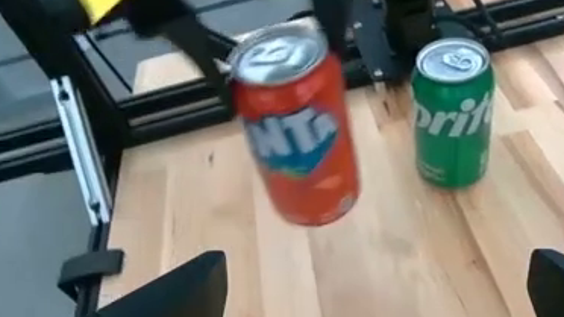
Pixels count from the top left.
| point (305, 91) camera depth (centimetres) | 26.2 |
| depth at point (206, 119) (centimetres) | 58.5 |
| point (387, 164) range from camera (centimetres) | 47.8 |
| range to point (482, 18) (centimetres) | 57.5 |
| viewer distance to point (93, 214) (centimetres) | 52.6 |
